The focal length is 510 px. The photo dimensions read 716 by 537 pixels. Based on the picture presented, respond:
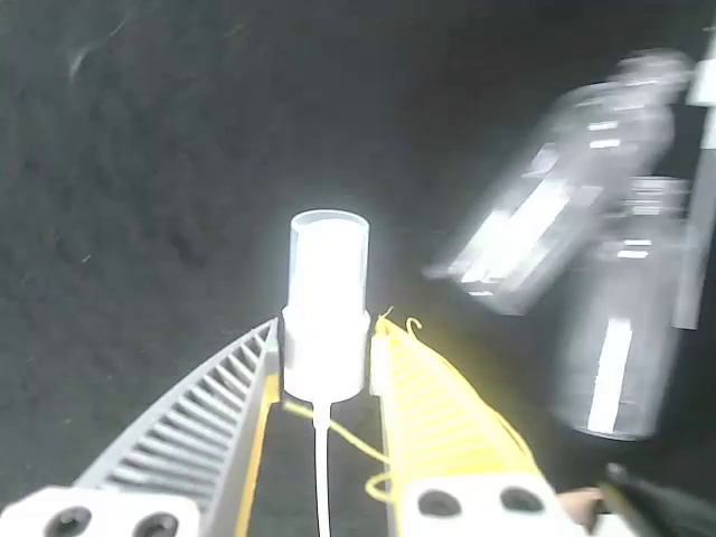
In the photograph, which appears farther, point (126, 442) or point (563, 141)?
point (563, 141)

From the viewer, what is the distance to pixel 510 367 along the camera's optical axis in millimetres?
255

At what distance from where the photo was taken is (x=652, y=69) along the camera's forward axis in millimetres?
210

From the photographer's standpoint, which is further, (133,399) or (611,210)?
(133,399)

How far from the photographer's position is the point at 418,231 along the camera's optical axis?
24.3cm

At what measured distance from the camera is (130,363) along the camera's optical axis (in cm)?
28.6

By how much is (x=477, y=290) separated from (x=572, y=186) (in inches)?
2.50

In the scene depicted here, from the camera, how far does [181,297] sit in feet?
0.885

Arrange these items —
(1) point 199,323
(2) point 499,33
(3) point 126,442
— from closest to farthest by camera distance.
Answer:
(3) point 126,442 < (2) point 499,33 < (1) point 199,323

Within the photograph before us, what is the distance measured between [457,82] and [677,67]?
9.0 cm

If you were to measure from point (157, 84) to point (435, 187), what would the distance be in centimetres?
13.9

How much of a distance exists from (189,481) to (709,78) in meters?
0.245

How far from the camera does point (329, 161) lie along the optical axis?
24.0 cm

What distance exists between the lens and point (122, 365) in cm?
28.7

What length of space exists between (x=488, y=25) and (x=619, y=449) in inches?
8.41

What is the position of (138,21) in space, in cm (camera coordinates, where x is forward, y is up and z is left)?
(23.2, 11.0, 9.5)

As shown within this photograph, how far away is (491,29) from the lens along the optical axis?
0.215m

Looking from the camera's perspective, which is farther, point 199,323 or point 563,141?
point 199,323

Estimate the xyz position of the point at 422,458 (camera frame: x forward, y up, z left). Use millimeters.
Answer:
(89, -34, -13)

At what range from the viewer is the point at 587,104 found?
215 millimetres

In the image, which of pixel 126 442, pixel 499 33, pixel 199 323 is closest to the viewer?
pixel 126 442

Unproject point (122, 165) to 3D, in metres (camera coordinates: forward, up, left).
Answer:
(0.252, 0.048, 0.111)
